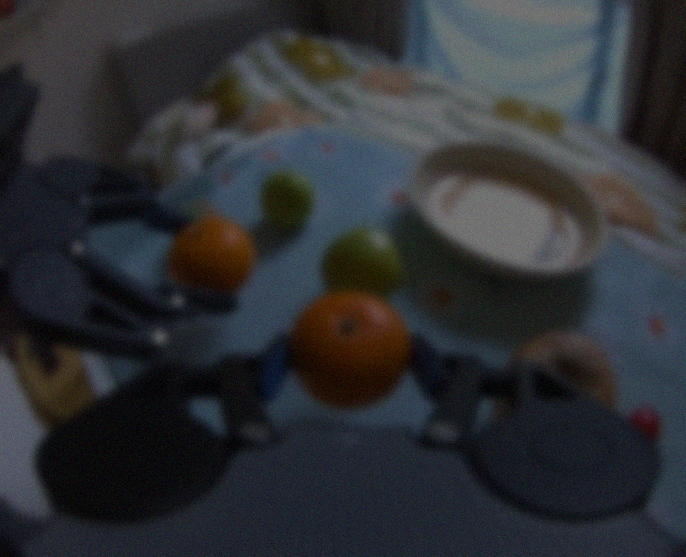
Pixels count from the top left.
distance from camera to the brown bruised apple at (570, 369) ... 12.1 cm
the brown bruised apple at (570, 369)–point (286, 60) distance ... 134.6 cm
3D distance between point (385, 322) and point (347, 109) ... 103.6 cm
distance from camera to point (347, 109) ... 100.0 cm
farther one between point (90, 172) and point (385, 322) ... point (90, 172)
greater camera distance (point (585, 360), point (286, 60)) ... point (286, 60)
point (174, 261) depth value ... 18.0 cm
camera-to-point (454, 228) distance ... 26.9 cm
